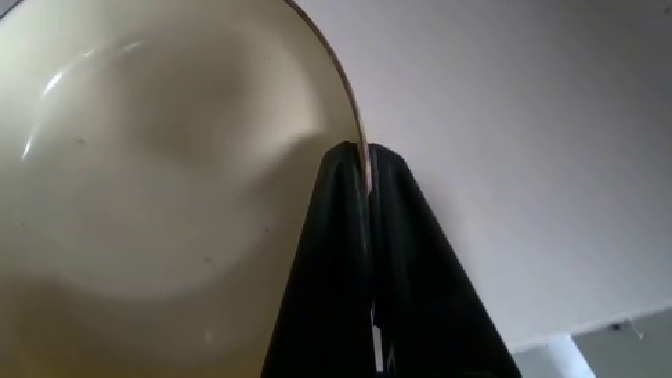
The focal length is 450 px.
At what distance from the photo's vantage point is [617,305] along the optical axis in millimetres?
134

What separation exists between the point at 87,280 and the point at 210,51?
0.093 m

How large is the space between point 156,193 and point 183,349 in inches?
2.20

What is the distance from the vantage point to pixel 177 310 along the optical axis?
0.161m

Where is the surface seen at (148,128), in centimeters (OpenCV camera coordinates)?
(-7.0, -2.3, 16.9)

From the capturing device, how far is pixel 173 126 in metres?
0.168

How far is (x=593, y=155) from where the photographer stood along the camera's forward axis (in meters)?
0.144

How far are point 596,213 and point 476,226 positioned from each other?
0.117 ft

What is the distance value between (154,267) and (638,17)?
0.611 feet

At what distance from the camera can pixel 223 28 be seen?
156 millimetres

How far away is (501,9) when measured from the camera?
160 millimetres

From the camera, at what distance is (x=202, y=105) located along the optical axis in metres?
0.165

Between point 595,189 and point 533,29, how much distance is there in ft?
0.191

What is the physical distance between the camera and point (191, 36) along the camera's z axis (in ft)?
0.525

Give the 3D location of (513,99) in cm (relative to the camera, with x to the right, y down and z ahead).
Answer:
(6.0, -3.0, 15.2)

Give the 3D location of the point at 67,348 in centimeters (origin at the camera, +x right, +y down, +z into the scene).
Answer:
(-9.2, 5.5, 15.7)

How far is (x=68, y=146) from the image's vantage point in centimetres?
17.1

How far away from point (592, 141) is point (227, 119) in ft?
0.402
